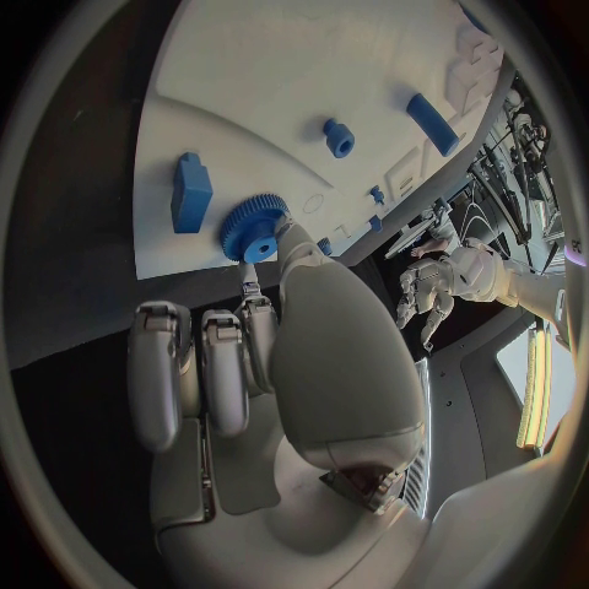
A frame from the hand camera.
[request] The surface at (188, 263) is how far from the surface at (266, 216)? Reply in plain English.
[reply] The segment joining the surface at (266, 216) and the surface at (188, 263) has a length of 3.3 in.
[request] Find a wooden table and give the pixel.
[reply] I don't see the wooden table anywhere in the frame.
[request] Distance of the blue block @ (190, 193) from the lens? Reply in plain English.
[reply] The camera is separated from the blue block @ (190, 193) by 2.2 in.
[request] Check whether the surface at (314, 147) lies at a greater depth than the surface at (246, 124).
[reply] yes
